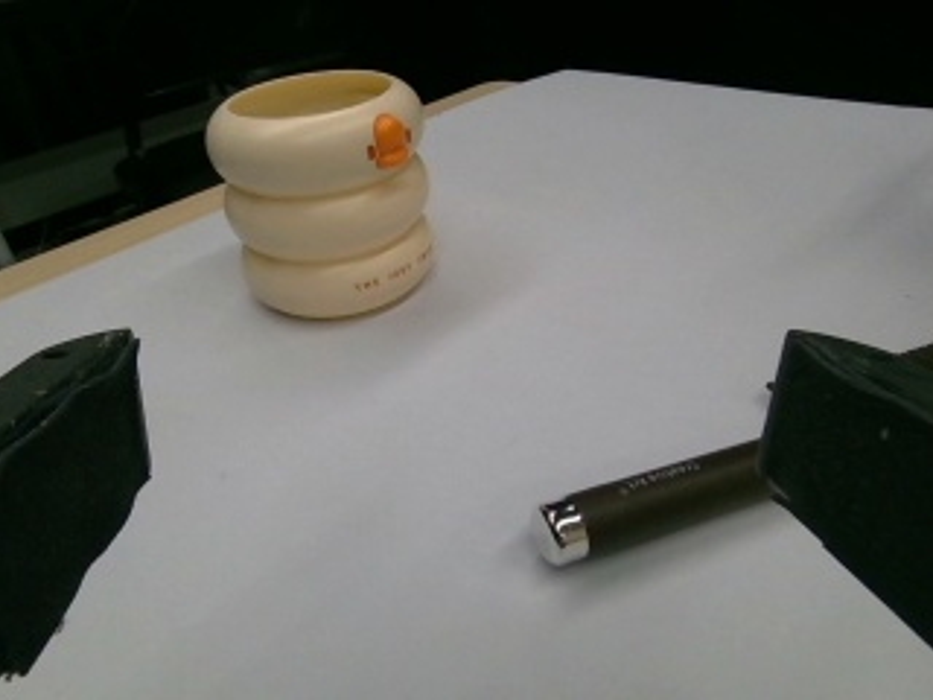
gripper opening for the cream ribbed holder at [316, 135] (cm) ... 9.7
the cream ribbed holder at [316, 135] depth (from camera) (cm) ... 26.1
